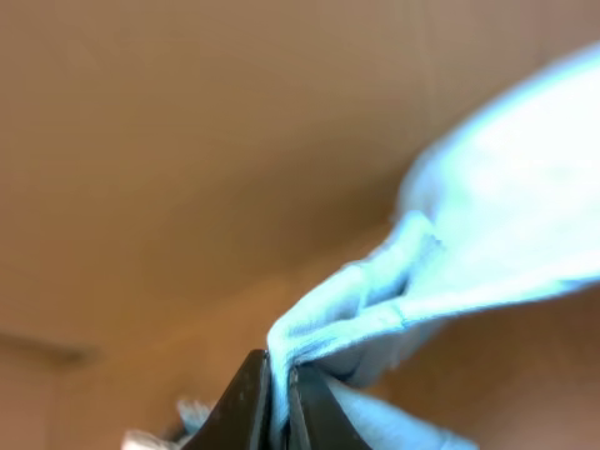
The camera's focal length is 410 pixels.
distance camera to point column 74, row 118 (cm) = 37.2
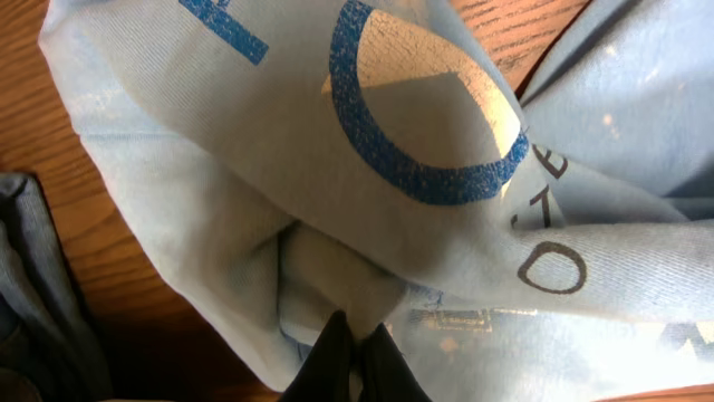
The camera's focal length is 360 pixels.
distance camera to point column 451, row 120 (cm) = 11.4
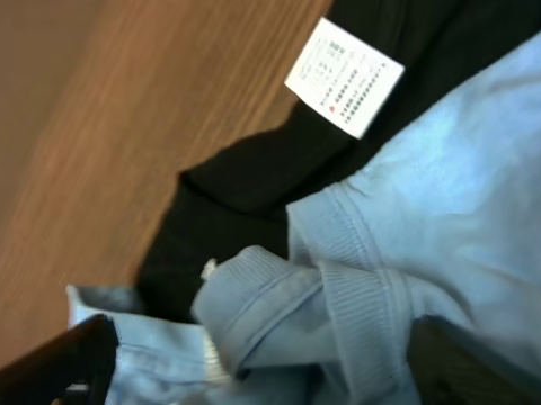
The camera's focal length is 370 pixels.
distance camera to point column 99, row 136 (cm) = 22.1
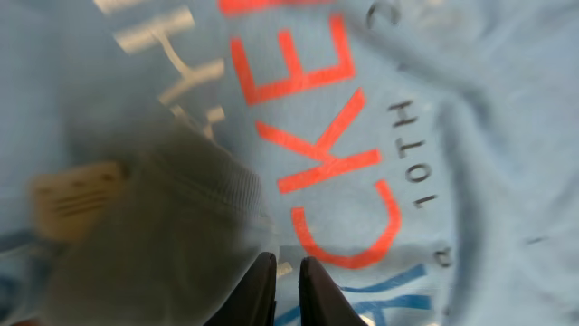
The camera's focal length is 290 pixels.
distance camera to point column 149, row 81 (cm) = 13.1
